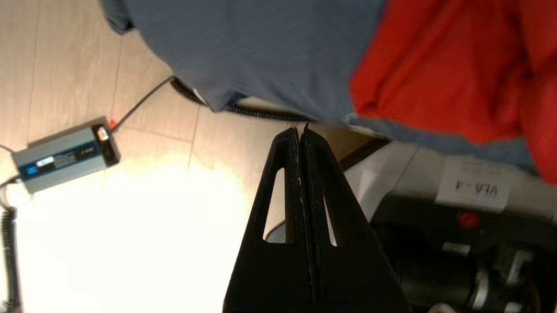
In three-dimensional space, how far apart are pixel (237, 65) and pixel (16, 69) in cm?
77.1 centimetres
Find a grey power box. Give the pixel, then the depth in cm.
(64, 155), 76.9 centimetres
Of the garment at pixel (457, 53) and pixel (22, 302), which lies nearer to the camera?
The garment at pixel (457, 53)
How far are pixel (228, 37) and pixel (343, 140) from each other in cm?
54.4 centimetres
